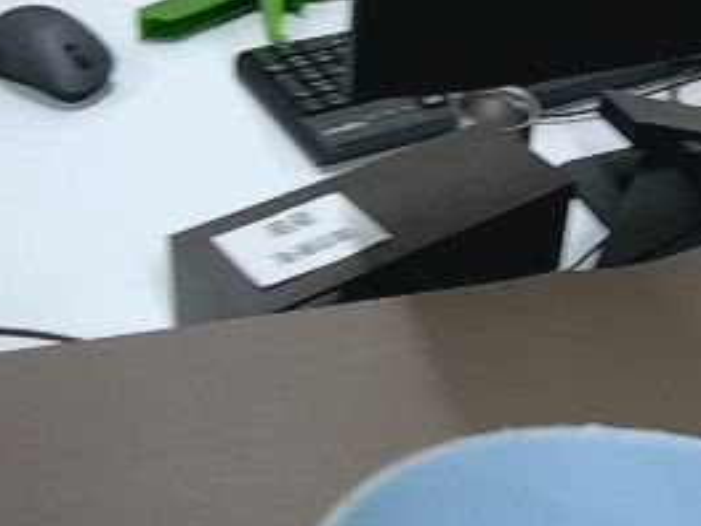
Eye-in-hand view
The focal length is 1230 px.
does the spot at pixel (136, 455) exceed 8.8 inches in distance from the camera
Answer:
yes
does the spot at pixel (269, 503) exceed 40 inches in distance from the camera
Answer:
no
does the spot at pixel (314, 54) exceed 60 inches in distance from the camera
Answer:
no
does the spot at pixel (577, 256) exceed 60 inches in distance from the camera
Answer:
no
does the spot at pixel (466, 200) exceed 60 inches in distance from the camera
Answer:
no
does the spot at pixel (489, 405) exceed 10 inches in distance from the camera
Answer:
yes
